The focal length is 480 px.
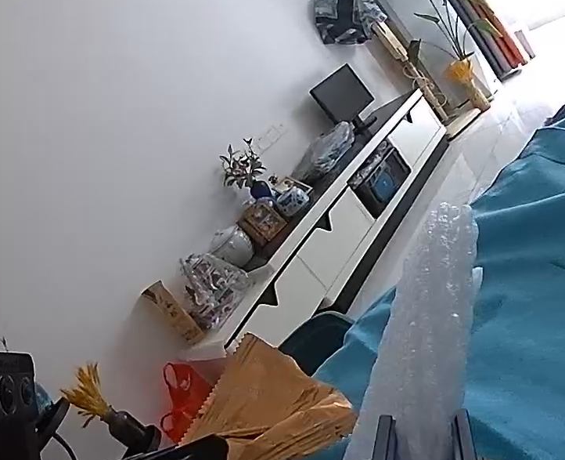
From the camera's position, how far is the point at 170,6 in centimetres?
235.2

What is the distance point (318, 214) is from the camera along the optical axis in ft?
6.84

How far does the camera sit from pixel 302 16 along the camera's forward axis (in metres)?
2.94

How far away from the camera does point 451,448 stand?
0.10 m

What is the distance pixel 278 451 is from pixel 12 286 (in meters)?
1.74

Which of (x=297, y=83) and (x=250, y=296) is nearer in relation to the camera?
(x=250, y=296)

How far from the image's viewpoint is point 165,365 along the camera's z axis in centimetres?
184.5

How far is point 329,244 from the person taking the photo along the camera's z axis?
2.07 metres

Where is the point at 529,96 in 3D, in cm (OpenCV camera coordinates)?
(150.0, -90.8, 270.5)

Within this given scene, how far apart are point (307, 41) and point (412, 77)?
2.475ft

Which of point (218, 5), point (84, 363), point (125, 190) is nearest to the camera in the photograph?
point (84, 363)

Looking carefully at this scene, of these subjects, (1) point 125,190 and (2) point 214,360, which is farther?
(1) point 125,190

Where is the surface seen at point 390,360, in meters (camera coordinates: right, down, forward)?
(0.030, 0.036, 0.129)

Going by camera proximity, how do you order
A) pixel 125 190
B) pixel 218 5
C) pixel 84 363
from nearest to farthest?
pixel 84 363 → pixel 125 190 → pixel 218 5

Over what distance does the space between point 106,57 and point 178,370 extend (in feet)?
4.73

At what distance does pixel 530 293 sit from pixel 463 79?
3.17 meters

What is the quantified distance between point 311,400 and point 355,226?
6.439 ft

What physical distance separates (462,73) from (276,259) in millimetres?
2016

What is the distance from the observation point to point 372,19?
295.1cm

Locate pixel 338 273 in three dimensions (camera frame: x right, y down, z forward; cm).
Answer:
(24.0, 18.5, 205.2)

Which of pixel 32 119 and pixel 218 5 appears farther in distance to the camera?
pixel 218 5

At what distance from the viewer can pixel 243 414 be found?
264mm

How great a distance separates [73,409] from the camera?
155.2cm
